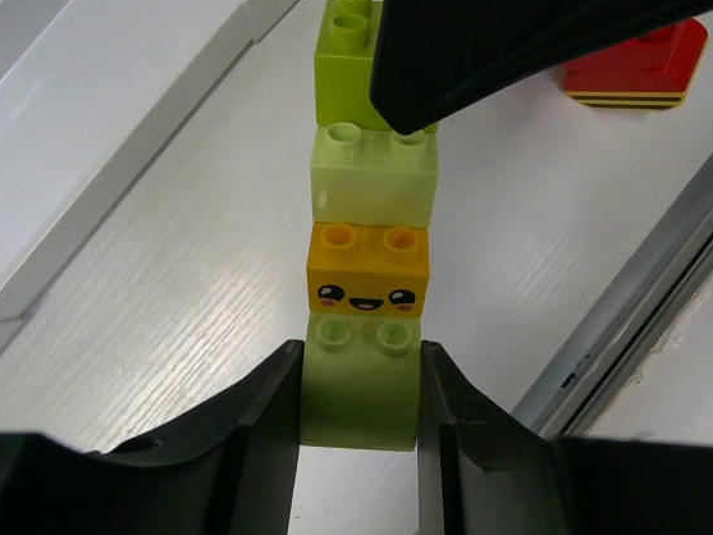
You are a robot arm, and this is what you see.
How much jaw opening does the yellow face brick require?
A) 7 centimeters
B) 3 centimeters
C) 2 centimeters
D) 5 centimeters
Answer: B) 3 centimeters
